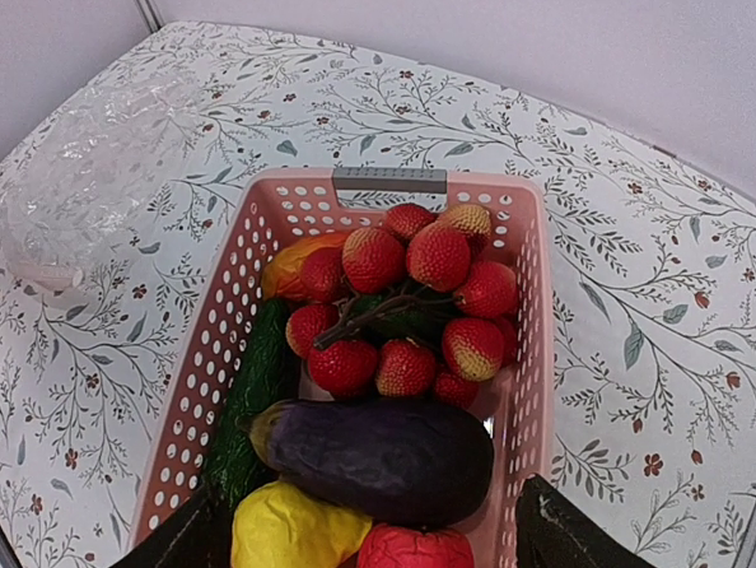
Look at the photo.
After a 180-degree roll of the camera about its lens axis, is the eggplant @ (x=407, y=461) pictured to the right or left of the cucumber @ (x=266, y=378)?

left

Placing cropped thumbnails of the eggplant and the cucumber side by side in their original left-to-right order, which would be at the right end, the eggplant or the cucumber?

the eggplant

